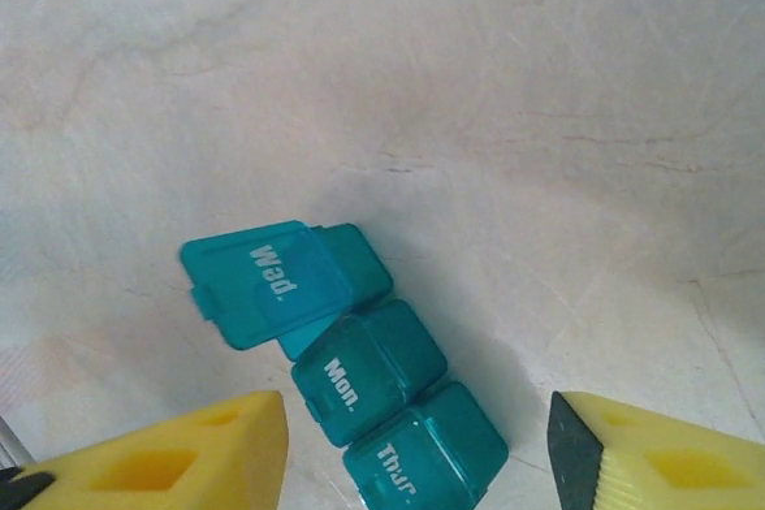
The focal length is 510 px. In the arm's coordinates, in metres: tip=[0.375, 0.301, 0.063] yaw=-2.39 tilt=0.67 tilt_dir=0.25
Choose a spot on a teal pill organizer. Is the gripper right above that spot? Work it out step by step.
Teal pill organizer: at (377, 358)
Going straight down, the gripper lands at: (528, 333)
Gap right in the image ~ -0.033 m
Gap up in the image ~ -0.007 m
Image right, in the arm's axes = (cos(yaw), sin(yaw)) = (cos(-2.39), sin(-2.39)) = (-0.731, -0.683)
Image up, in the arm's axes = (-sin(yaw), cos(yaw)) = (0.683, -0.731)
Move = gap right * image right + gap up * image up = -0.033 * (-0.731, -0.683) + (-0.007) * (0.683, -0.731) = (0.019, 0.028) m
Target = tip + move = (0.375, 0.301) + (0.019, 0.028) = (0.394, 0.329) m
Length of the move = sqrt(0.019**2 + 0.028**2) = 0.034 m
Lined up (within 0.02 m)? 0.034 >= 0.02, so no
